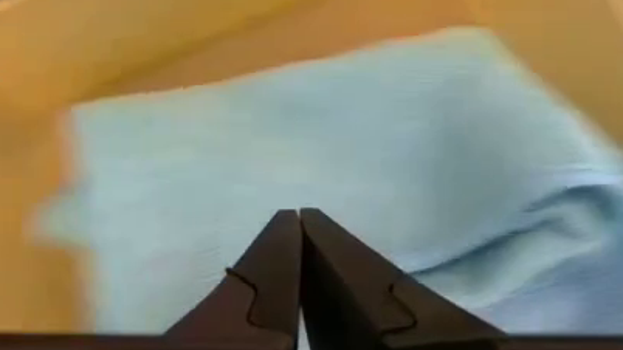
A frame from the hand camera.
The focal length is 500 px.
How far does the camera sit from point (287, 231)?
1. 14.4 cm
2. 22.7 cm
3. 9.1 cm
3
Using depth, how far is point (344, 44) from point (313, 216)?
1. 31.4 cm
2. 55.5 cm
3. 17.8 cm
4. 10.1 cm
4
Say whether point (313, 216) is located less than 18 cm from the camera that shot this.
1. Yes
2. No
1
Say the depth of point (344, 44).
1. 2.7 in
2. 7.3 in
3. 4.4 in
2
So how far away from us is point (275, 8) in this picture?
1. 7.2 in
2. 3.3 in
1
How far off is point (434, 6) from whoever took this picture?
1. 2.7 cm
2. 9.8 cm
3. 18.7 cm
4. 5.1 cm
3
